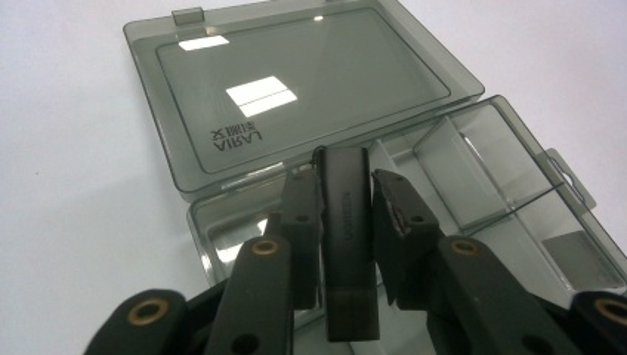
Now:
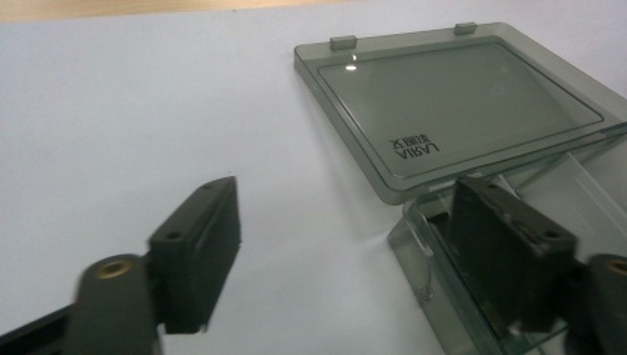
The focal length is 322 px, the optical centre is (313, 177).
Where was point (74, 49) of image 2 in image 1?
out of view
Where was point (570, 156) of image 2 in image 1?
[379, 143]
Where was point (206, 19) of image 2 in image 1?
out of view
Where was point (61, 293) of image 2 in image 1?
out of view
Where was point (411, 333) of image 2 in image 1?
hidden
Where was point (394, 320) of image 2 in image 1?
hidden
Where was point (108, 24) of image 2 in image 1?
out of view
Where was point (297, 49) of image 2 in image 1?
[132, 26]
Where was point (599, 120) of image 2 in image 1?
[450, 94]
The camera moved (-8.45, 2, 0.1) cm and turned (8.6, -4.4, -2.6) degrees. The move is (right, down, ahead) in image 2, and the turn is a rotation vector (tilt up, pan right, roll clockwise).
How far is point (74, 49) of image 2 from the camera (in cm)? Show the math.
Same point in image 1: out of view, so can't triangulate
Depth by eye ≈ 20.1 cm
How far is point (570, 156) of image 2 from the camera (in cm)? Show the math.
Same point in image 1: (379, 143)
Lens distortion: small
Without the rotation = (379, 143) rotated by (-8.6, 4.4, 2.6) degrees = (405, 195)
Disparity in x = 405 − 570 = -165 px
Pixels from centre = 405 − 313 = 92 px
Depth = (focal length × move right − pixels from centre × move ahead) ÷ disparity = (322 × (-8.45) − 92 × 0.1) ÷ (-165) = (-2720.9 − 9.2) ÷ (-165) = -2730.1 ÷ (-165) = 16.5 cm
